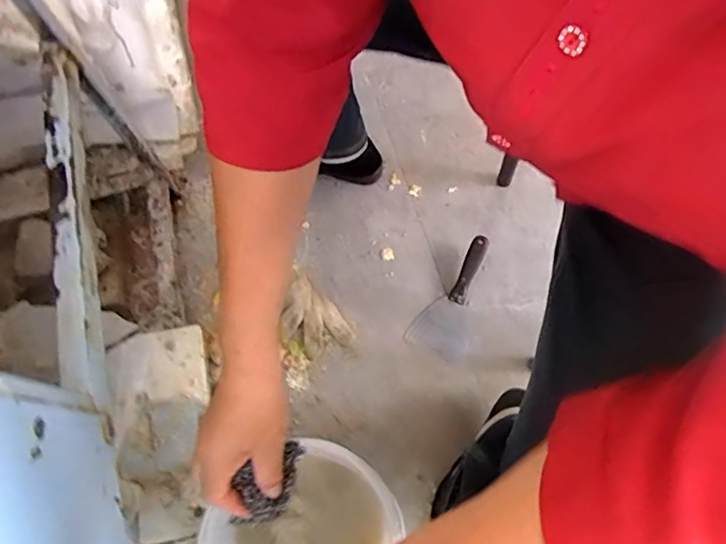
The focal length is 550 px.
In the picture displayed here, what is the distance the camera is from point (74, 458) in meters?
0.46

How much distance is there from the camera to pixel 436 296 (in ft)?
3.05

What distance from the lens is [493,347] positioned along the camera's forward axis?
896mm

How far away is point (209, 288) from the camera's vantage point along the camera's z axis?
0.95m

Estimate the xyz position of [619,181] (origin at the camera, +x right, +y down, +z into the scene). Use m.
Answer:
(0.117, -0.041, 0.253)

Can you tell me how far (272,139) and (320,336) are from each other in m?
0.58

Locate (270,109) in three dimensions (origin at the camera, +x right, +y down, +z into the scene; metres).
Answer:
(-0.056, -0.098, 0.333)

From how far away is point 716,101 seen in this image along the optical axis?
18.9 cm

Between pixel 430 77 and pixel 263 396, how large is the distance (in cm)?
85.2

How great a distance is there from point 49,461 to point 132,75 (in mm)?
698

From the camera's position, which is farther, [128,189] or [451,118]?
[451,118]

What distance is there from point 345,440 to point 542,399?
0.52 meters

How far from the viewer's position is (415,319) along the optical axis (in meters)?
0.92

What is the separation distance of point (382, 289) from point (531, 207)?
304 millimetres

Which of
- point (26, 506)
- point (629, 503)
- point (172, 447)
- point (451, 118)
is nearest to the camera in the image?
point (629, 503)

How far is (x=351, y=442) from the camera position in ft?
2.81

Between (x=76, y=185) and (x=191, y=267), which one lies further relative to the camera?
(x=191, y=267)

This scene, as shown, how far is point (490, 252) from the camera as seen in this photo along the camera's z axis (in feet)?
3.13

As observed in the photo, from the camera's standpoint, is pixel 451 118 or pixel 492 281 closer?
pixel 492 281

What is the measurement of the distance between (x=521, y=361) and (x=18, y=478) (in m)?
0.70

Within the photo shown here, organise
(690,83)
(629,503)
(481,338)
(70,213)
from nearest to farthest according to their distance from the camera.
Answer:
(690,83) → (629,503) → (70,213) → (481,338)

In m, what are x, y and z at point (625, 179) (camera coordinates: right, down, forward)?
(0.118, -0.042, 0.248)

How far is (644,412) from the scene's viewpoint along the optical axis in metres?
0.27
